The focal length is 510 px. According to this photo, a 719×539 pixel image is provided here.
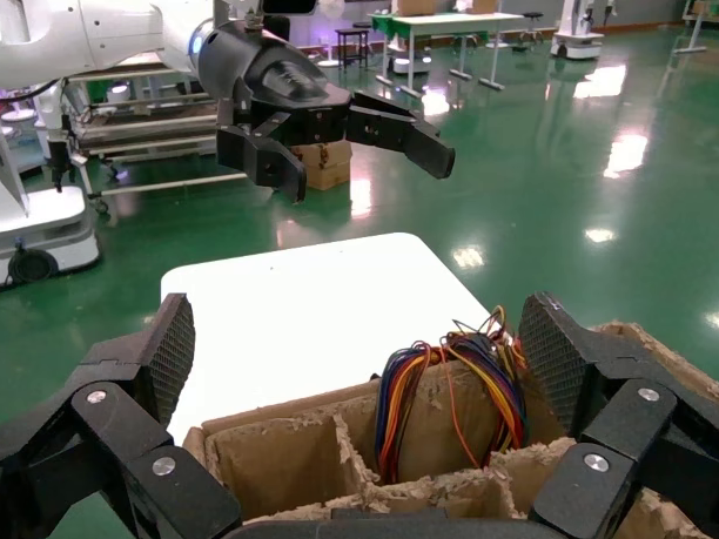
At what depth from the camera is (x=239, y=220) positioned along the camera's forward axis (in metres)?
2.951

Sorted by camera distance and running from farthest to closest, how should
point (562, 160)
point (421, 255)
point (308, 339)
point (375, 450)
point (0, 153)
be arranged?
point (562, 160) > point (0, 153) > point (421, 255) > point (308, 339) > point (375, 450)

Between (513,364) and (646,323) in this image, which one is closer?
(513,364)

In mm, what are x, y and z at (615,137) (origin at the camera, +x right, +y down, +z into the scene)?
(1916, -991, 4014)

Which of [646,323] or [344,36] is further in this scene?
[344,36]

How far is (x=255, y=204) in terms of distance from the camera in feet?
10.194

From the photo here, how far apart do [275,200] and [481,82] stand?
3223 millimetres

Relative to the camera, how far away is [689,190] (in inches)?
127.80

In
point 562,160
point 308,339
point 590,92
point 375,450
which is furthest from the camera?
point 590,92

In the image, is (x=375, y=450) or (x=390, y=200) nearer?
(x=375, y=450)

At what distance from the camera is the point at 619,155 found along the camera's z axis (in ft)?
12.194

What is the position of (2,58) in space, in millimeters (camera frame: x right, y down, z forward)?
(-373, -222, 509)

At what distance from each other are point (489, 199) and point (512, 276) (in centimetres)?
83.6

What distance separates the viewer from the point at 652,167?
139.85 inches

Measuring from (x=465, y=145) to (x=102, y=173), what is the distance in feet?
8.761

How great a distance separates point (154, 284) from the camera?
7.851ft

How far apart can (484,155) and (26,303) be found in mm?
3016

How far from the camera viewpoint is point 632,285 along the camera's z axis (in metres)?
2.410

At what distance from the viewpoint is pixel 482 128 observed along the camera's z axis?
4231 millimetres

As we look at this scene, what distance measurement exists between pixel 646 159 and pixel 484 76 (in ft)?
8.098

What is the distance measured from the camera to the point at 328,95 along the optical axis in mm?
361

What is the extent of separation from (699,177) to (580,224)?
111.6 centimetres

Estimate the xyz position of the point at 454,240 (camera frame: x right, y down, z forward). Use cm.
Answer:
(49.3, -15.4, 275.9)
